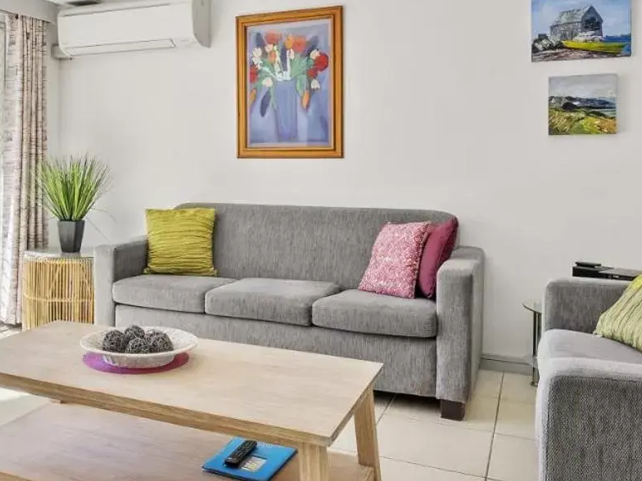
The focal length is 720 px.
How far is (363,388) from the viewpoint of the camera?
2605 millimetres

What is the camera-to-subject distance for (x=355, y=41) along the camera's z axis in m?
4.63

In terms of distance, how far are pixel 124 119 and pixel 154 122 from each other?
0.82 ft

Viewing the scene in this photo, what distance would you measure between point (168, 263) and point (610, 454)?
9.82 feet

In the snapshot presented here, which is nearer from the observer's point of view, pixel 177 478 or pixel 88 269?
pixel 177 478

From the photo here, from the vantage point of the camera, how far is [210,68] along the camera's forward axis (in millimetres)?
4924

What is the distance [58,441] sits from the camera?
9.30 ft

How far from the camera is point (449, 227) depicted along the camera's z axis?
417 centimetres

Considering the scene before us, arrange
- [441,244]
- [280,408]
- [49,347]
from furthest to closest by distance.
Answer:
[441,244]
[49,347]
[280,408]

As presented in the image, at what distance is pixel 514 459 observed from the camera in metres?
3.32

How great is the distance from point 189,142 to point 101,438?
8.56 ft

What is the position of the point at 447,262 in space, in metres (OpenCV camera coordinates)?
(0.61, 0.10, 3.94)

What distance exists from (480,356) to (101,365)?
2555 mm

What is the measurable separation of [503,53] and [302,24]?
123 cm

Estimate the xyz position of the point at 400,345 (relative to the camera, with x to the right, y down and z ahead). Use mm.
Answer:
(353, 501, 3803)

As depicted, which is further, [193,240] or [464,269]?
[193,240]

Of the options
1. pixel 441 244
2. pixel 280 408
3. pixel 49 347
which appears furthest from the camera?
pixel 441 244

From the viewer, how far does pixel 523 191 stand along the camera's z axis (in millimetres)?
4449

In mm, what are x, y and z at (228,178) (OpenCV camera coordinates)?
(-654, -431, 4989)

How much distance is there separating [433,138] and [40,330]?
8.56ft

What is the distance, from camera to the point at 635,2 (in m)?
4.18

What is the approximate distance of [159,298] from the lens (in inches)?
164

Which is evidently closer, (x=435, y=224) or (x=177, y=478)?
(x=177, y=478)
